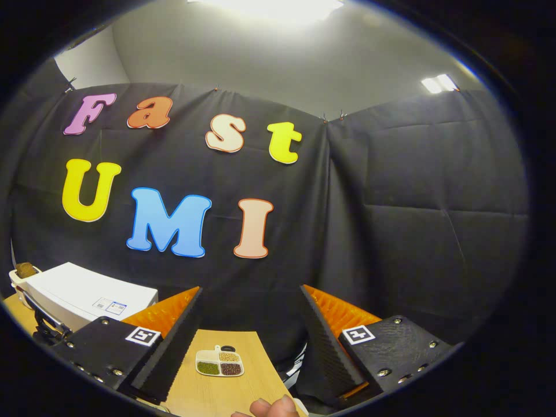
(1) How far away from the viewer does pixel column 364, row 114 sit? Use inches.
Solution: roughly 31.4 inches
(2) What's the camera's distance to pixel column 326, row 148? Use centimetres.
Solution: roughly 100.1 centimetres
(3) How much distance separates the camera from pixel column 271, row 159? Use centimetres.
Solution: roughly 87.4 centimetres
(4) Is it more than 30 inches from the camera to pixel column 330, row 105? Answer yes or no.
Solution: yes
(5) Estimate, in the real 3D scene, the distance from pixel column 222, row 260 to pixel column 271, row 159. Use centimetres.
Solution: roughly 57.9 centimetres
